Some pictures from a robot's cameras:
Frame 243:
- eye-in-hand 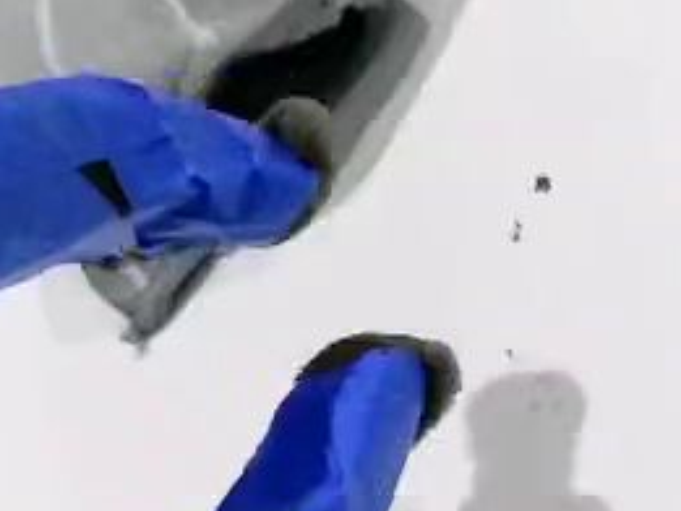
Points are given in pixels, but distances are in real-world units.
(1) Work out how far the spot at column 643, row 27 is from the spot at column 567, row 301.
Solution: roughly 4.0 centimeters
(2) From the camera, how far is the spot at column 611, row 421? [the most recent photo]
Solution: roughly 14.8 centimeters
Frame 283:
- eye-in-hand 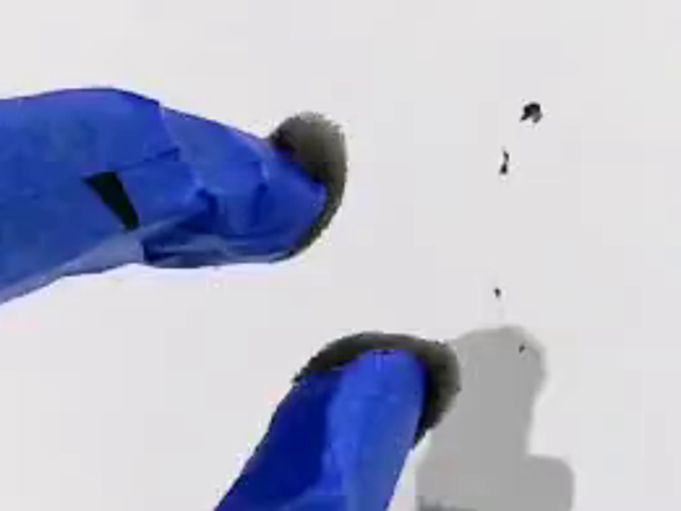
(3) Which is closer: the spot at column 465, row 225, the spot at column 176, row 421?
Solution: the spot at column 465, row 225
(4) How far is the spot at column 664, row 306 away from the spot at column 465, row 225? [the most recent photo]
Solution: roughly 3.9 centimeters
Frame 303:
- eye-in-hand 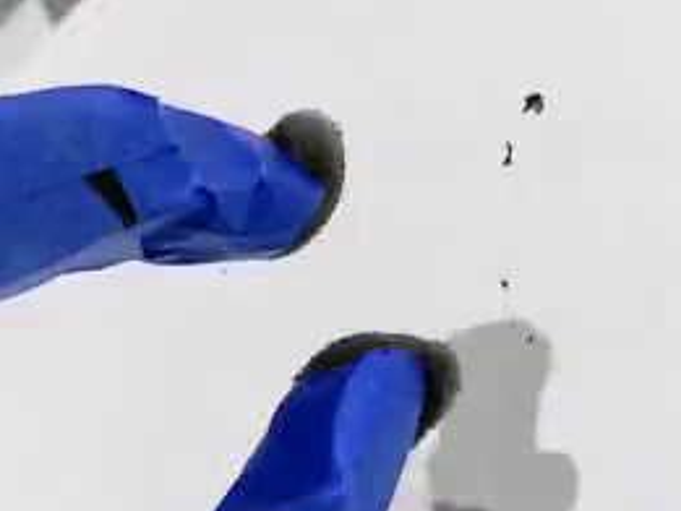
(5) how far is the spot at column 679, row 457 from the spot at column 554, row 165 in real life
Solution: roughly 5.0 centimeters
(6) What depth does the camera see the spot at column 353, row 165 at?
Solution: roughly 20.4 centimeters
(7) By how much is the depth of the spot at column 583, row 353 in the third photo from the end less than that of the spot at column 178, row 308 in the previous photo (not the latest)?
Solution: 6.8 centimeters
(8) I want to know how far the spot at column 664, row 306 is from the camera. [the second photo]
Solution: roughly 15.0 centimeters
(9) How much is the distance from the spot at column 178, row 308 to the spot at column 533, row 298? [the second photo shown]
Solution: roughly 7.9 centimeters
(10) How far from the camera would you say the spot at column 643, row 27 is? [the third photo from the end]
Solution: roughly 16.0 centimeters
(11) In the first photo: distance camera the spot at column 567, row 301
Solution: roughly 15.6 centimeters
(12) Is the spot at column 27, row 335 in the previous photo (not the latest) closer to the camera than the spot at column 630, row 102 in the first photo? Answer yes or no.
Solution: no
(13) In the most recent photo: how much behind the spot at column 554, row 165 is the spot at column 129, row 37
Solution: roughly 9.9 centimeters
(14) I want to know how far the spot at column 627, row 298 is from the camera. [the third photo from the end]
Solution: roughly 15.1 centimeters
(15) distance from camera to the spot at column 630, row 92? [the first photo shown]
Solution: roughly 15.9 centimeters
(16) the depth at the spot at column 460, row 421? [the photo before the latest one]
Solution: roughly 16.7 centimeters
